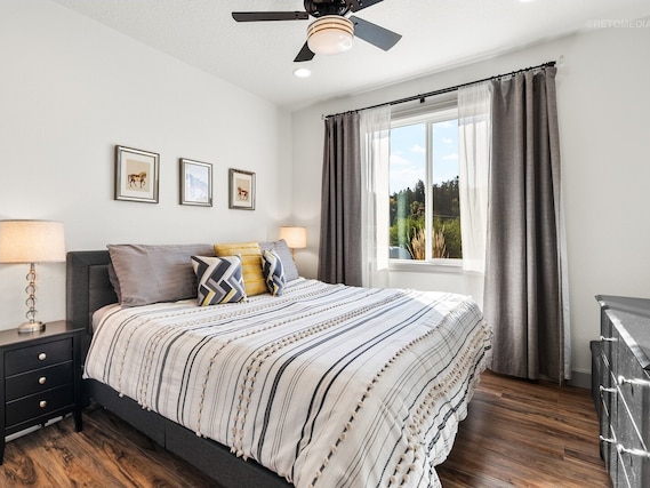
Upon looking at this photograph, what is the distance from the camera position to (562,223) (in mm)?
2761

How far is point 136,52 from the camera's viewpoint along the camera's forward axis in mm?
2723

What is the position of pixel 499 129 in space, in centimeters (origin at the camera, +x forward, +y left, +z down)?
(298, -147, -97)

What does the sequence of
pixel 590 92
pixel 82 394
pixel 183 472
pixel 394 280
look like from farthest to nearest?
pixel 394 280 > pixel 590 92 > pixel 82 394 > pixel 183 472

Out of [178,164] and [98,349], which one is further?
[178,164]

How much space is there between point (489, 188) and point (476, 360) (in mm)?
1573

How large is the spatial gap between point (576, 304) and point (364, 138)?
8.00 ft

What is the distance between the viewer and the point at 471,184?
313 cm

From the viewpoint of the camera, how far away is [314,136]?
4174 millimetres

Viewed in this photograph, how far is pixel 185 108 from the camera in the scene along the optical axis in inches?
122

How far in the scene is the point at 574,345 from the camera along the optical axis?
2.84 meters

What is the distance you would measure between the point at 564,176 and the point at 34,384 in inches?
154

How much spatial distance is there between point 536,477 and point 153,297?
2.38m

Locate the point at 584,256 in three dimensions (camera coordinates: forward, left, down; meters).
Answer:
(2.78, -2.02, 0.10)

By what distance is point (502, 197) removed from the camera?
2.96m

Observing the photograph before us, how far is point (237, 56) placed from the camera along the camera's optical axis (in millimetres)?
2990

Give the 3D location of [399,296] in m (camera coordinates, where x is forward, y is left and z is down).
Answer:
(2.56, -0.54, 0.39)

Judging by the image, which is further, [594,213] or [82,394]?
[594,213]

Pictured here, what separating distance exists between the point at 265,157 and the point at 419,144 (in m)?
1.74

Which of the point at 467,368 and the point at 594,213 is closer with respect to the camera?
the point at 467,368

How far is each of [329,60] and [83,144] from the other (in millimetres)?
2107

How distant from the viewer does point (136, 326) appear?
1.85 meters

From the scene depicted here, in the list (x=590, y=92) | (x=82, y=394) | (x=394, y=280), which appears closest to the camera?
(x=82, y=394)
